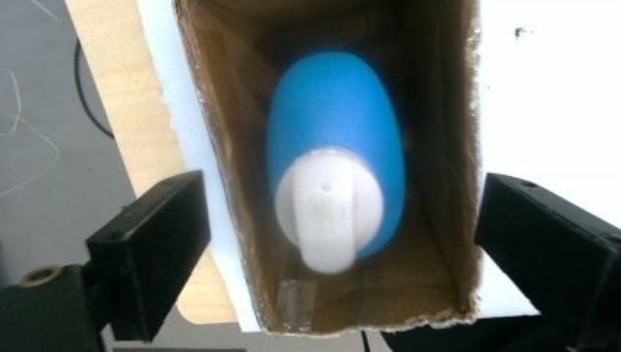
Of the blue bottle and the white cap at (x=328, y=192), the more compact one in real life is the white cap.
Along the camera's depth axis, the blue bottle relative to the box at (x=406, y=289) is closer.
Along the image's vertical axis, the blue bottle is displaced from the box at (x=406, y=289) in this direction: up.
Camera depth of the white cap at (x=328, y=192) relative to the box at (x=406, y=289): closer.
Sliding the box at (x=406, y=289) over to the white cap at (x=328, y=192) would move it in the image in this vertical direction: up.
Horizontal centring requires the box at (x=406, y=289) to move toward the left.
